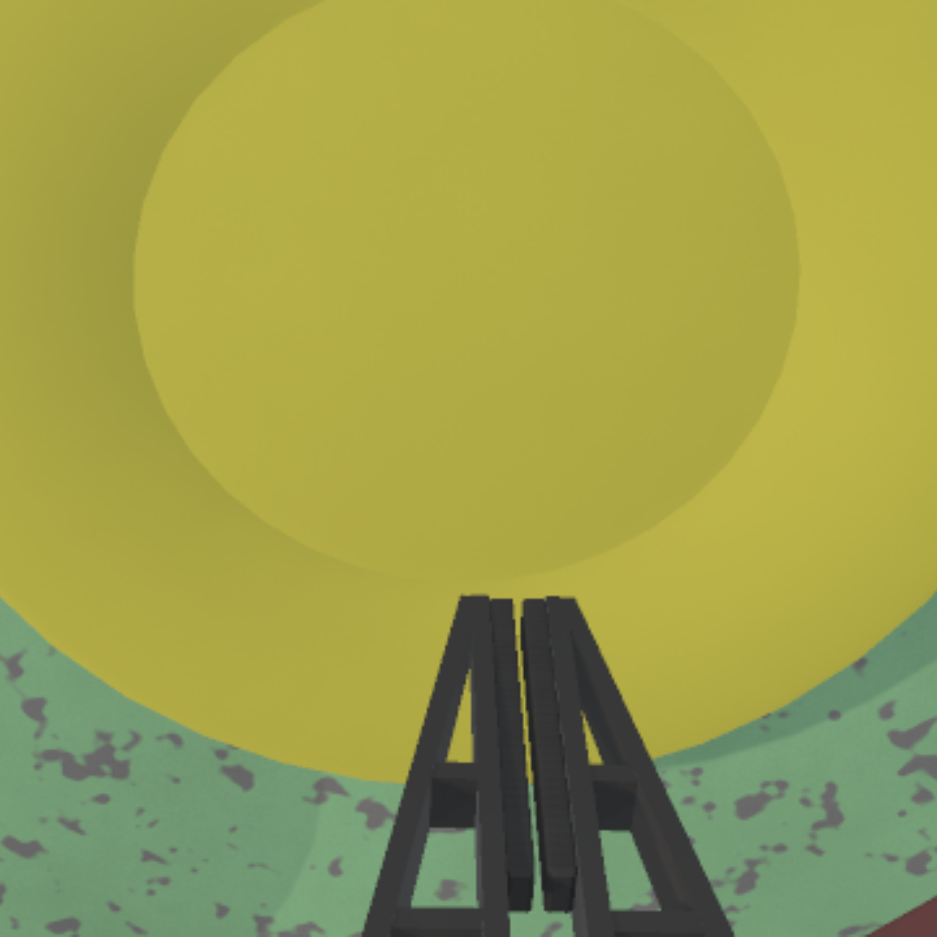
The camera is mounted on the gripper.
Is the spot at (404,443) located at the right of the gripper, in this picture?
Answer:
no
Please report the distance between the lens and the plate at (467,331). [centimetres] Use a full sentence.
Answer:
From the viewpoint of this photo, the plate at (467,331) is 20.6 cm away.
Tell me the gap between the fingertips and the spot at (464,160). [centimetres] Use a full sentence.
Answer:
Right now, the spot at (464,160) is 8.6 cm from the gripper tips.
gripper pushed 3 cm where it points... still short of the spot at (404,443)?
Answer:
yes
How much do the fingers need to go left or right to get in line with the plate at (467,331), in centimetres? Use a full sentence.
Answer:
The off-center distance of the plate at (467,331) from the gripper centerline is 0.3 cm to the left.
